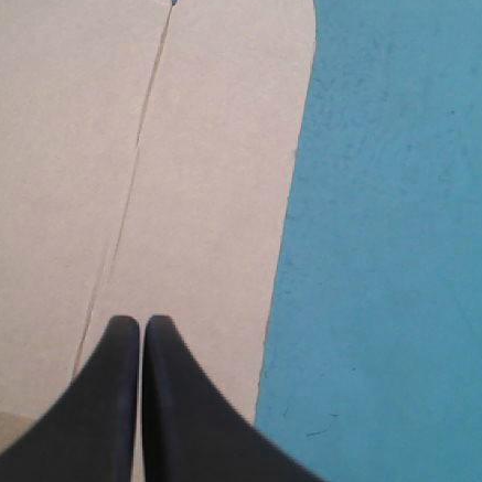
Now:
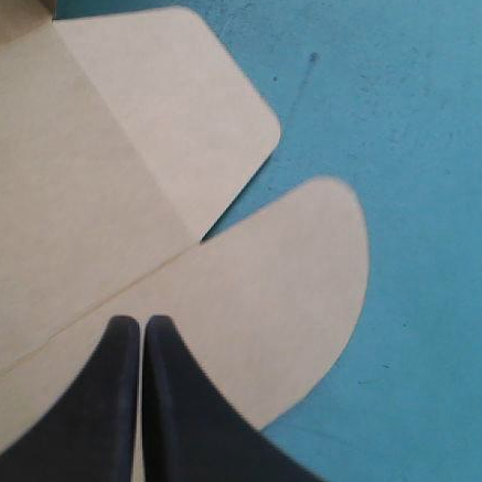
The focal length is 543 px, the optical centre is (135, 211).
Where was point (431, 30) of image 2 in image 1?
[394, 18]
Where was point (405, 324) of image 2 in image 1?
[354, 368]
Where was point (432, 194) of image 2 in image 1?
[387, 219]
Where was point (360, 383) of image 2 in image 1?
[307, 435]
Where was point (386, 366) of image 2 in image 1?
[334, 414]
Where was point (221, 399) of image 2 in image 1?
on the gripper
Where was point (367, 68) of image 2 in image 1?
[324, 70]
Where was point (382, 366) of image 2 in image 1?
[330, 415]
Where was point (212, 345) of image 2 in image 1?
hidden
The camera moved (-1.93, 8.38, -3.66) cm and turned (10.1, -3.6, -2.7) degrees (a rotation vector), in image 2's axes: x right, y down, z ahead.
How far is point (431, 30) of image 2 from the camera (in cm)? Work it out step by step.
Same point in image 1: (394, 18)
Lens distortion: small
With the camera's turn undone = (394, 18) rotated by (-10.1, 3.6, 2.7) degrees = (431, 129)
Parallax in y = 129 - 30 = 99 px
Pixels from centre = 129 - 211 = -82 px
Depth = (focal length * move down - pixels from centre * move ahead) / parallax = (543 * 8.38 - (-82) * (-3.66)) / 99 = (4550.34 - 300.12) / 99 = 4250.22 / 99 = 42.9 cm
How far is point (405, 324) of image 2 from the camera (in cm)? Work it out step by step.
Same point in image 1: (354, 368)
Lens distortion: small
With the camera's turn undone = (354, 368) rotated by (-10.1, 3.6, 2.7) degrees = (402, 497)
Parallax in y = 497 - 324 = 173 px
Pixels from centre = 497 - 211 = 286 px
Depth = (focal length * move down - pixels from centre * move ahead) / parallax = (543 * 8.38 - 286 * (-3.66)) / 173 = (4550.34 - (-1046.76)) / 173 = 5597.1 / 173 = 32.4 cm
